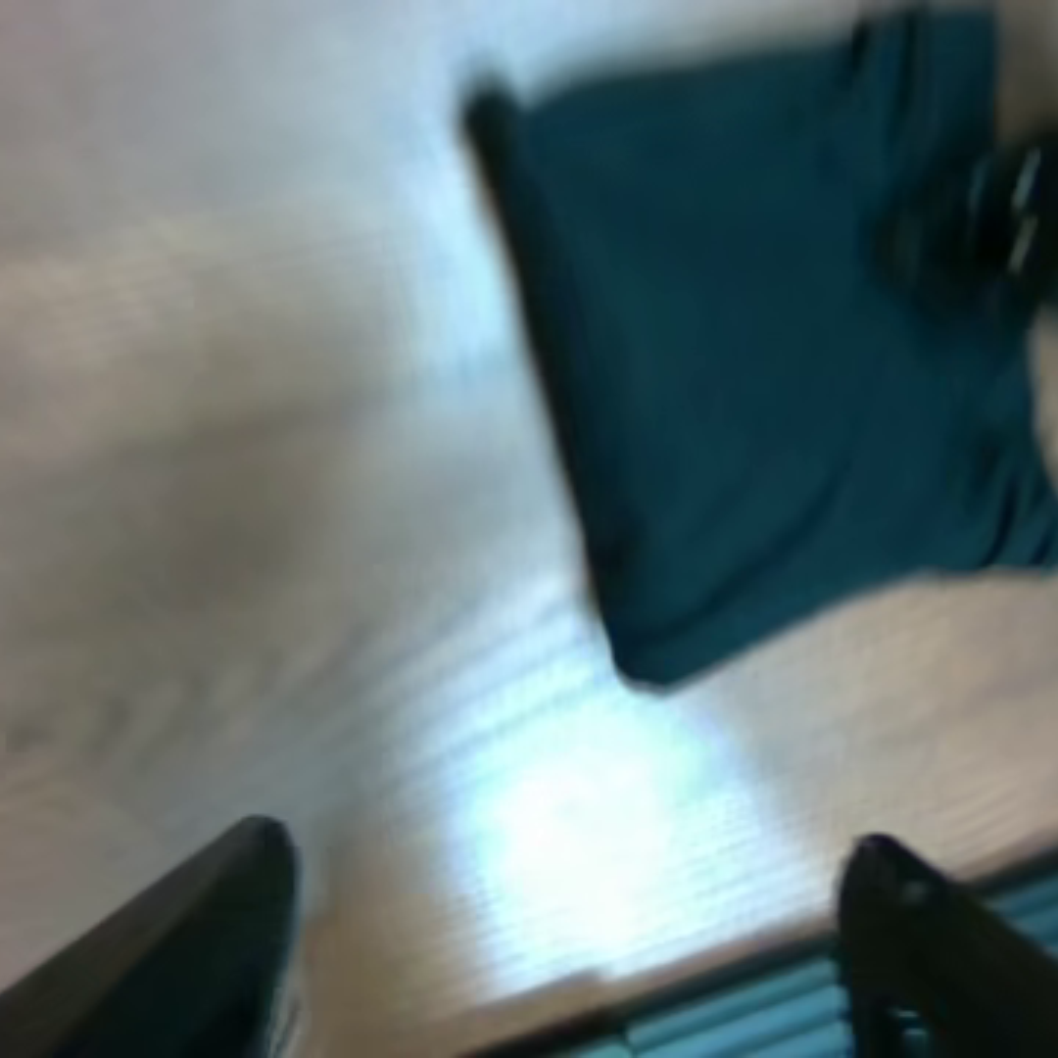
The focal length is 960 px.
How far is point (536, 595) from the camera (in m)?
0.38
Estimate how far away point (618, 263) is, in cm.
35.1
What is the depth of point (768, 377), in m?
0.37
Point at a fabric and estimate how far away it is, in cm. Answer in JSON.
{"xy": [794, 415], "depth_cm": 37.8}
